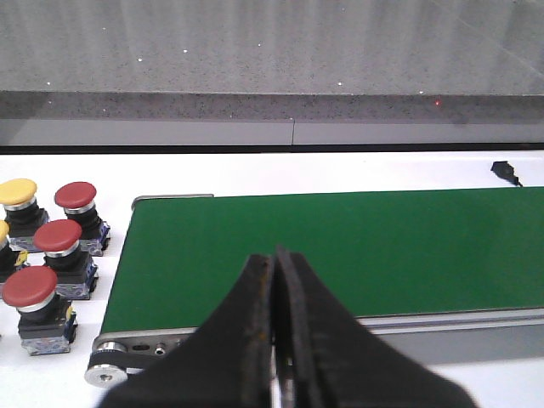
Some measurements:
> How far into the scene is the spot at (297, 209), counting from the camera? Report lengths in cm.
About 41 cm
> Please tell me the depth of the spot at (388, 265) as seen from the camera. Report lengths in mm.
About 354 mm
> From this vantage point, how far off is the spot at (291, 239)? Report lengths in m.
About 0.38 m
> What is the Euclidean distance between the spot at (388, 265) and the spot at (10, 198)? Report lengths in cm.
About 36 cm
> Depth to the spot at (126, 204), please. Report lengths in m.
About 0.52 m
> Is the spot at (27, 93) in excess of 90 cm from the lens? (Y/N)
N
